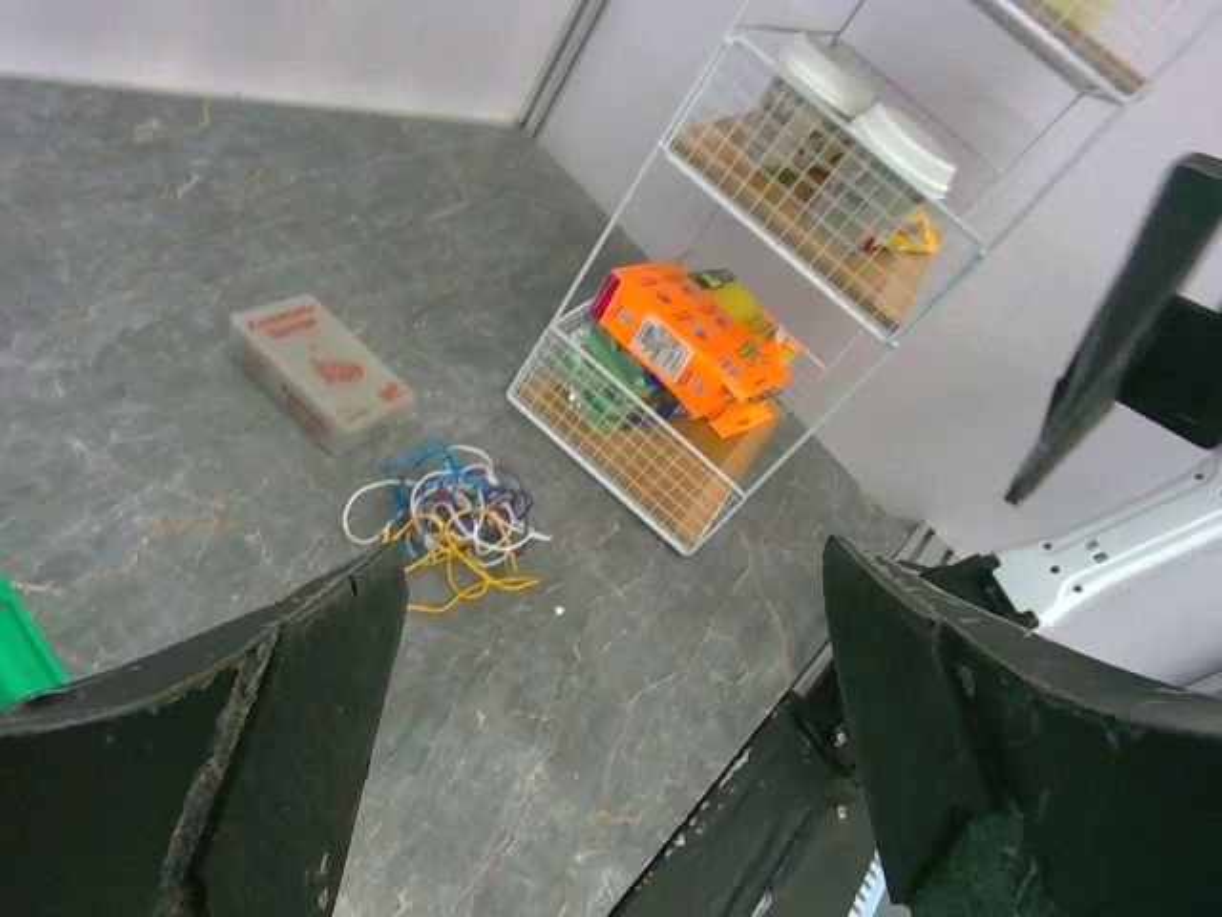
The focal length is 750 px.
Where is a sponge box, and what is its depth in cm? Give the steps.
Position in the image: (298, 352)
Opposite edges: (259, 308), (381, 434)
Apparent size = sqrt((381 - 259)^2 + (434 - 308)^2) = 175 px
Actual size ≈ 11.5 cm
Depth = focal length * actual size / apparent size = 750 * 11.5 / 175 = 49.3 cm
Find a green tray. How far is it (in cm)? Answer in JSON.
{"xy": [31, 669], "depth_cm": 29.1}
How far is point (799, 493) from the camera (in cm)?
76.2
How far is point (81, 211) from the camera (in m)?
0.499
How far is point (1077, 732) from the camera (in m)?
0.067
